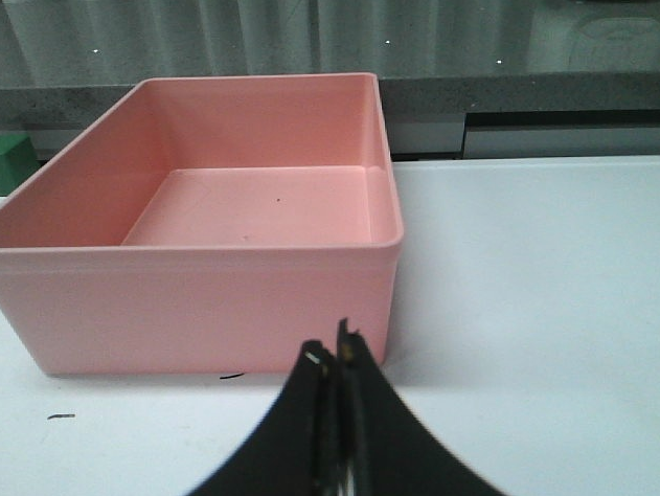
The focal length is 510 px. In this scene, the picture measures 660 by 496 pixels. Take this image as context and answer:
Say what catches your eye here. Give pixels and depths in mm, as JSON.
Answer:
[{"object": "pink bin", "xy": [203, 300], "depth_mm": 286}]

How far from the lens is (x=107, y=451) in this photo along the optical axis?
286 mm

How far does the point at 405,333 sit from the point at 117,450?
18.9 cm

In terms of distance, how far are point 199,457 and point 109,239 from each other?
0.225 metres

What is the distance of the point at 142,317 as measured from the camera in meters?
0.295

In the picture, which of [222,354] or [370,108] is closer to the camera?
[222,354]

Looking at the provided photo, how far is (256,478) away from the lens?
6.7cm

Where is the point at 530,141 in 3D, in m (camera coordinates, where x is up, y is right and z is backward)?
(0.118, 0.224, -0.577)

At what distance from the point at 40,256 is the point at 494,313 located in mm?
288

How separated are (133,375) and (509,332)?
249 millimetres

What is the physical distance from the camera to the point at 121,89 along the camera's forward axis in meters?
0.543

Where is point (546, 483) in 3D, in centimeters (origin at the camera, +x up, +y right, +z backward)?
(-11.7, 10.8, -26.2)

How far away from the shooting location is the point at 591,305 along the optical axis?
37.3cm

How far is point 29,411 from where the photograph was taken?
12.18 inches

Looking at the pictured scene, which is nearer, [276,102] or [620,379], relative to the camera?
[620,379]

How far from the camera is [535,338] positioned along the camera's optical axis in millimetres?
347

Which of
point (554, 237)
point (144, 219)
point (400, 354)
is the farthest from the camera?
point (144, 219)

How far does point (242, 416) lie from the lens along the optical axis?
0.988 feet
